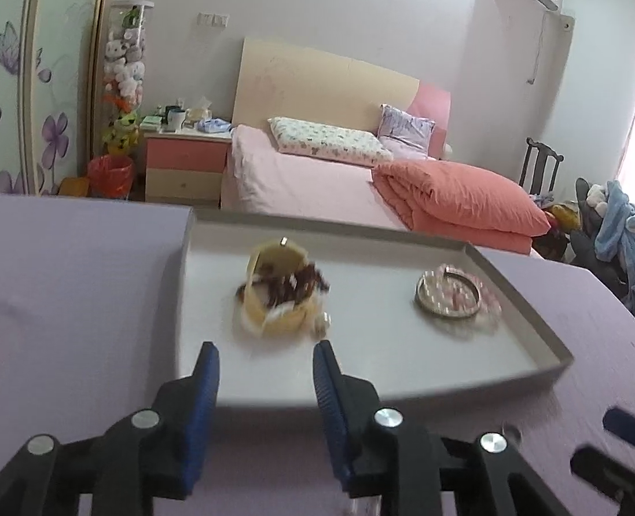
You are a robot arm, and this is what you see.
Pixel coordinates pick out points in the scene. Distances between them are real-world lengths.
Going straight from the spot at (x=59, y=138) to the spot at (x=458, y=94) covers 260.1 cm.
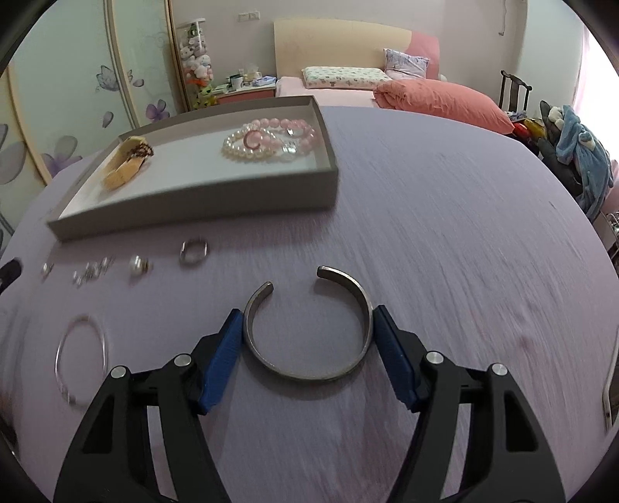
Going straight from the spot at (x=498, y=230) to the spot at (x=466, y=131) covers 26.2 cm.
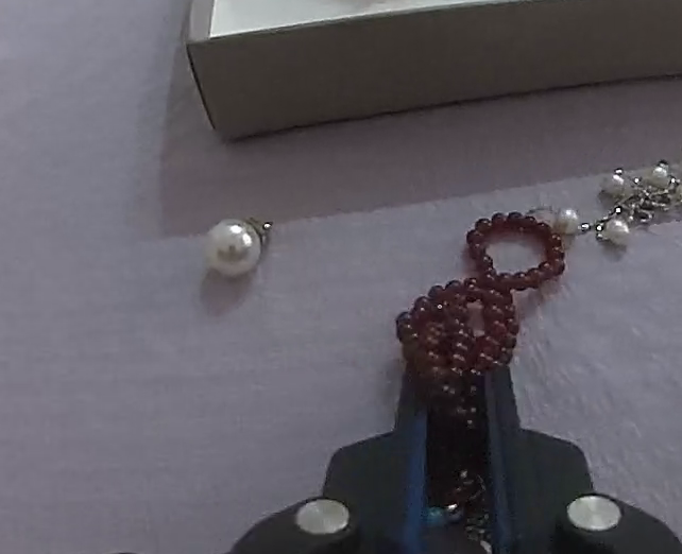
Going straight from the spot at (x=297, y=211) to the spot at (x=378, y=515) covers 9.7 cm.
